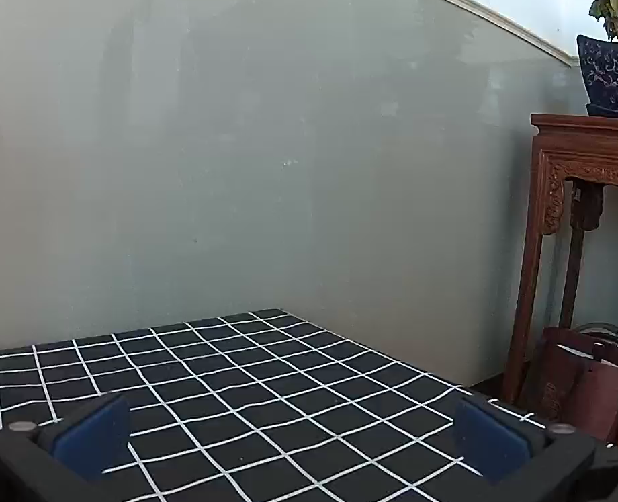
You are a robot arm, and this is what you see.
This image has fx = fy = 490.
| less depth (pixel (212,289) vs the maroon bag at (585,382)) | Pixel (212,289). |
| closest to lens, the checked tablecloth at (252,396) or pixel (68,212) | The checked tablecloth at (252,396). |
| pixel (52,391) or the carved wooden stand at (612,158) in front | Pixel (52,391). |
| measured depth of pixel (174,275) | 58.0 centimeters. |
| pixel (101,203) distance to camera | 51.7 centimeters. |
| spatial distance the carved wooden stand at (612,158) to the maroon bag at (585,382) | 39.1 centimeters. |
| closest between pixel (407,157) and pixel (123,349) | Pixel (123,349). |
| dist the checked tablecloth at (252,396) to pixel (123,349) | 16.9 centimeters. |
